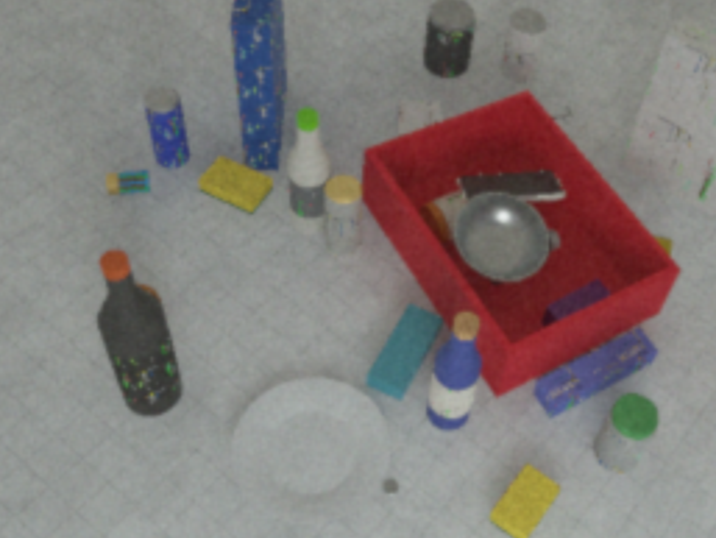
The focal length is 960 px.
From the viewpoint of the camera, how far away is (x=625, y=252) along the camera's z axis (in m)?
1.428

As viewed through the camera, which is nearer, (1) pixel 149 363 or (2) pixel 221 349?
(1) pixel 149 363

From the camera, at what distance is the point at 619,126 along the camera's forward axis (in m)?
1.655

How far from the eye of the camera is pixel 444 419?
129.1 centimetres

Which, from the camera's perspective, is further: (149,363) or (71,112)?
(71,112)

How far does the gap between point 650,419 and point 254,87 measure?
72.6cm

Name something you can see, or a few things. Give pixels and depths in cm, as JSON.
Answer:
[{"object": "sponge", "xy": [525, 503], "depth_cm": 122.8}, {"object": "can", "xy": [344, 216], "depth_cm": 139.6}, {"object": "box", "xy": [260, 51], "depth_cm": 136.6}]

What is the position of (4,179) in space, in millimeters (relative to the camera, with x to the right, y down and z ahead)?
(-528, -137, 1550)

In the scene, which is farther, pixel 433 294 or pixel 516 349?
pixel 433 294

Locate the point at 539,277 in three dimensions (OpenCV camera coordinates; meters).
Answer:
(0.279, 0.013, 1.461)

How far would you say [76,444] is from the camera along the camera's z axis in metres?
1.303

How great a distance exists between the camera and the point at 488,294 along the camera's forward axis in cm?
144.2

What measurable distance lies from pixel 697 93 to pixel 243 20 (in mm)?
671

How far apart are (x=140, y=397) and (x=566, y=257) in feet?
2.151

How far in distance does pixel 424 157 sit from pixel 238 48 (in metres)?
0.336

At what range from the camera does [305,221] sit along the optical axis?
1.476 metres

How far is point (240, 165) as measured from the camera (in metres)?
1.542

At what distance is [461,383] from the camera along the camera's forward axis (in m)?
1.205
